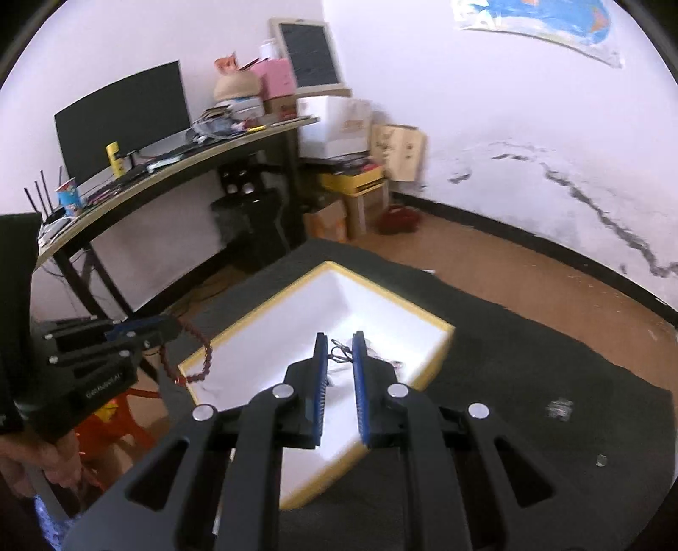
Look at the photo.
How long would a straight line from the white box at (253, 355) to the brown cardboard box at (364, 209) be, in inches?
46
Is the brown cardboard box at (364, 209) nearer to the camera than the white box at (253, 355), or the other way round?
white box
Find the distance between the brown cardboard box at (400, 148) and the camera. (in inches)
53
